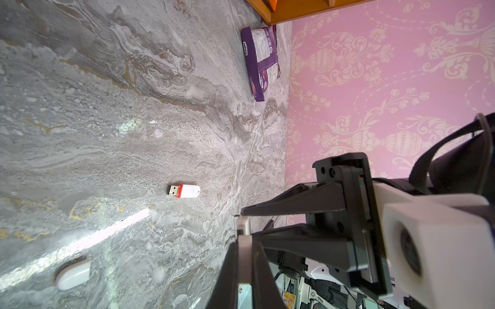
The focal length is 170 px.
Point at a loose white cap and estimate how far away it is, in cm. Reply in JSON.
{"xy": [72, 274], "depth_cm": 14.3}
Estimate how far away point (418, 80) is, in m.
0.553
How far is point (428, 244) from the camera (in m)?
0.064
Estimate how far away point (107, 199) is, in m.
0.168
